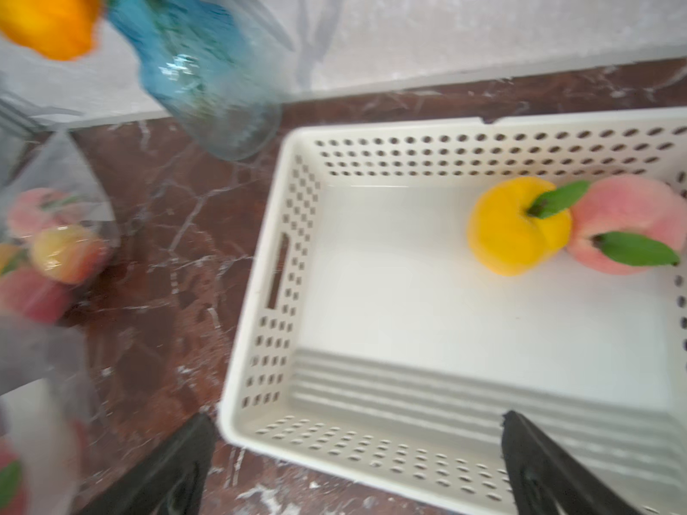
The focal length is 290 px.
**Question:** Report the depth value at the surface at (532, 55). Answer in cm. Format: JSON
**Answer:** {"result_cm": 34}

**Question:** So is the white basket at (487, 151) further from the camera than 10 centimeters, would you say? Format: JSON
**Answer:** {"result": true}

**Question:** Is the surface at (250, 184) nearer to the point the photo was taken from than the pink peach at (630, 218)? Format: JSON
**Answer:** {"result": false}

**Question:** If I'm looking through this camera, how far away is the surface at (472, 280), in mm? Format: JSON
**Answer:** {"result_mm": 270}

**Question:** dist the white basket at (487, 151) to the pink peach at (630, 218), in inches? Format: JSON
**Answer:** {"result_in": 4}

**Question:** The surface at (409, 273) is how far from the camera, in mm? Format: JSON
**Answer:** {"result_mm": 290}

